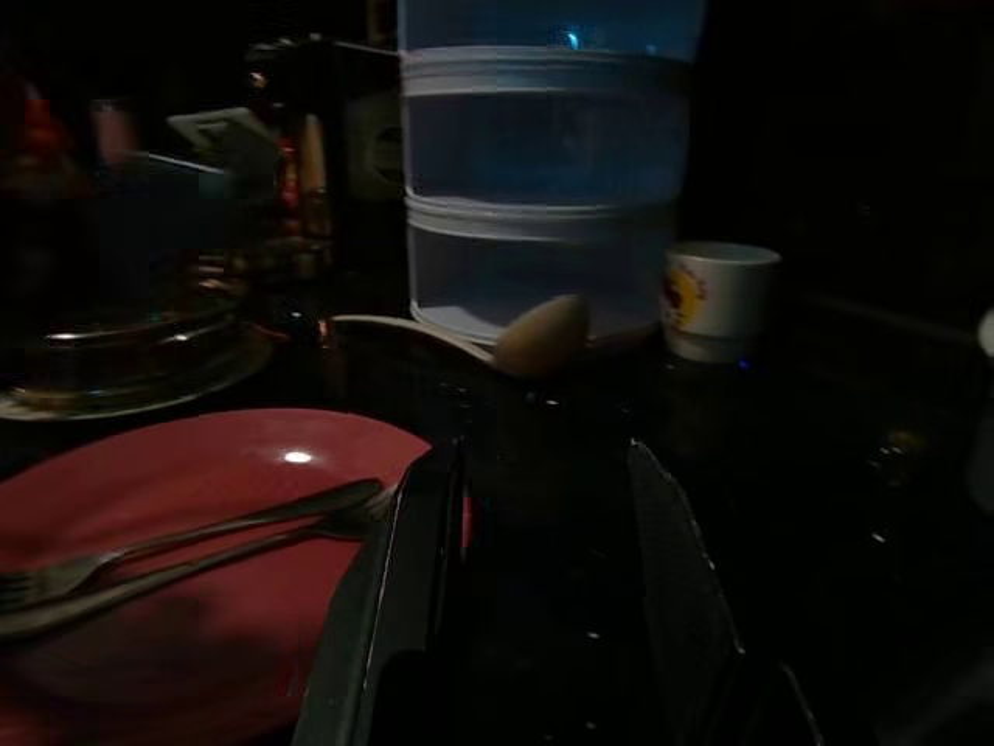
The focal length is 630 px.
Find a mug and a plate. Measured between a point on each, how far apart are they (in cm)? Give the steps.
Mug: at (715, 297), depth: about 47.4 cm
Plate: at (204, 546), depth: about 28.1 cm
Gap across the image: about 32.2 cm
Depth gap = 47.4 - 28.1 = 19.3 cm
Distance = sqrt(gap across the image^2 + depth gap^2) = sqrt(32.2^2 + 19.3^2) = 37.5 cm
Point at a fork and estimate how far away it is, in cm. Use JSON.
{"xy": [53, 580], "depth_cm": 25.3}
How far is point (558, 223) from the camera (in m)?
0.461
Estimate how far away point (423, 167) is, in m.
0.544
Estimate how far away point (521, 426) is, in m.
0.398
